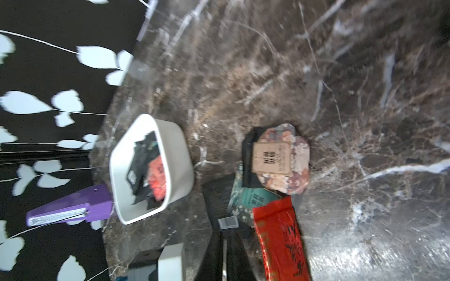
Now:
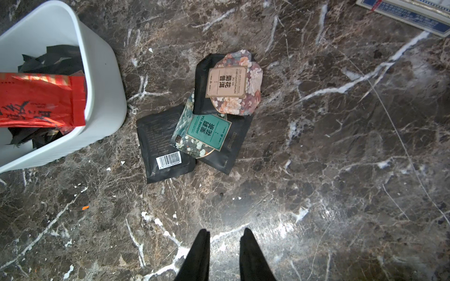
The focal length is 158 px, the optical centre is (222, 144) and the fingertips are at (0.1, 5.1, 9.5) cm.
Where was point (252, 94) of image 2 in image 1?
[299, 172]
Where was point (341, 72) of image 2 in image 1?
[430, 144]
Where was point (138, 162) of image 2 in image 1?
[206, 219]
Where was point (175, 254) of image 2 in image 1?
out of view
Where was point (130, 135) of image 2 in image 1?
[198, 195]
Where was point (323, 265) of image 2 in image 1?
out of view
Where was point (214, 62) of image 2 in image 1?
[257, 137]
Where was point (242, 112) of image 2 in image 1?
[290, 192]
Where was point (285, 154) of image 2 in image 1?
[349, 240]
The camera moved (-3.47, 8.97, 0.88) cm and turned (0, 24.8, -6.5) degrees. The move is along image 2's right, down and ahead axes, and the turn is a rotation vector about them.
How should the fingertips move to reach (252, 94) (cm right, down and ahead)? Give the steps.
Same point in image 1: (299, 172)
Lens distortion: small
With the camera's turn undone = (299, 172) rotated by (0, -24.8, 6.5) degrees = (222, 173)
Disparity in y = 173 − 94 = 79 px
Pixels from centre = 173 − 144 = 29 px
Depth = (focal length × move down − pixels from centre × move ahead) ÷ disparity = (158 × 8.97 − 29 × 0.88) ÷ 79 = (1417.26 − 25.52) ÷ 79 = 1391.74 ÷ 79 = 17.6 cm
Right of the camera ≈ 3.4 cm
Down from the camera ≈ -5.2 cm
Offset = (right, down, depth) − fingertips = (3.4, -5.2, 17.6) − (0.1, 5.1, 9.5) = (3.3, -10.3, 8.1) cm
Would closing now pinch that exact spot? no
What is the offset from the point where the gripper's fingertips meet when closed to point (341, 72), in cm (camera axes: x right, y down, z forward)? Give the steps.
Same point in image 1: (430, 144)
Lens distortion: small
With the camera's turn undone = (430, 144) rotated by (0, -24.8, 6.5) degrees = (305, 157)
Disparity in y = 157 − 72 = 85 px
Pixels from centre = 157 − 144 = 13 px
Depth = (focal length × move down − pixels from centre × move ahead) ÷ disparity = (158 × 8.97 − 13 × 0.88) ÷ 85 = (1417.26 − 11.44) ÷ 85 = 1405.82 ÷ 85 = 16.5 cm
Right of the camera ≈ 12.4 cm
Down from the camera ≈ -7.1 cm
Offset = (right, down, depth) − fingertips = (12.4, -7.1, 16.5) − (0.1, 5.1, 9.5) = (12.3, -12.2, 7.0) cm
Would closing now pinch that exact spot? no
